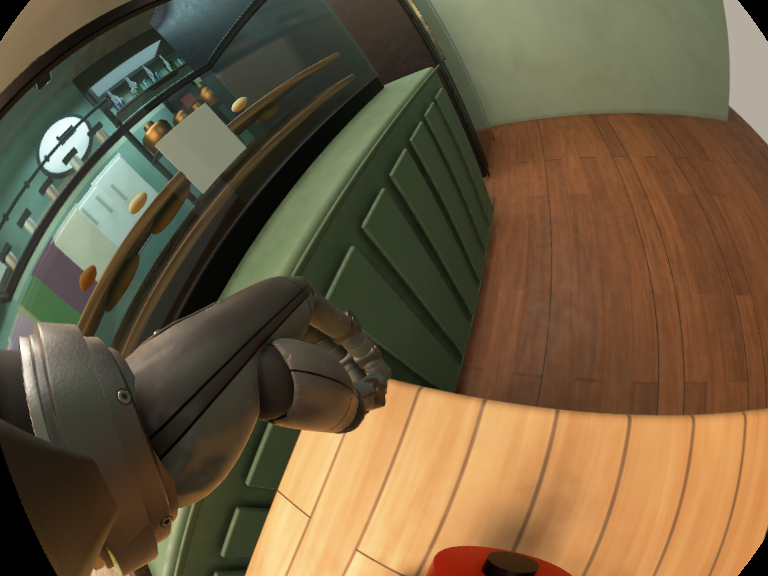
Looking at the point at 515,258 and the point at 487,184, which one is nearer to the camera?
the point at 515,258

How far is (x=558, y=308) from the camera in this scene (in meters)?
1.050

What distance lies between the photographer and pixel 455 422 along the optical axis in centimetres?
26.4

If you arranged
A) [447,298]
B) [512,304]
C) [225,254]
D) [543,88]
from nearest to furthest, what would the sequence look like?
[225,254], [447,298], [512,304], [543,88]

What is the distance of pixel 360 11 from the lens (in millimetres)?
982

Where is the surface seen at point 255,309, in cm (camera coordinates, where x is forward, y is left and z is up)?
(9.0, 4.5, -0.8)

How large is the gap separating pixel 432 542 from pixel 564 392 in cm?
93.9

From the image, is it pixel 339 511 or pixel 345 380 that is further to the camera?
pixel 339 511

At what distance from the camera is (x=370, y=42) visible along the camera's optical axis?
1.160 m

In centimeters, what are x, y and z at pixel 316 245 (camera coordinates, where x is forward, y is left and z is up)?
(45.2, 11.4, 7.2)

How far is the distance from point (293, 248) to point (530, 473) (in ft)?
1.541

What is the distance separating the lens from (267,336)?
0.087 meters

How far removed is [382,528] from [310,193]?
24.40 inches

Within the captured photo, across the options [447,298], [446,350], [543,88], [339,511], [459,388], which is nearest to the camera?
[339,511]

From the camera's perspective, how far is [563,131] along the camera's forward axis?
164.5 centimetres

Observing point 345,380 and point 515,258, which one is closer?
point 345,380

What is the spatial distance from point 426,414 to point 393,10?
5.801 feet

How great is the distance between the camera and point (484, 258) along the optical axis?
1.241 meters

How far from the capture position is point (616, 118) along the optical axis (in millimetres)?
1404

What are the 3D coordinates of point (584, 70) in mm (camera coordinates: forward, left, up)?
(1293, -1622, 1759)

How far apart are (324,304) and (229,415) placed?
0.333 ft

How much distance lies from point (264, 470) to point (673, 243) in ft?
5.852

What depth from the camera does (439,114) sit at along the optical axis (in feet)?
2.834
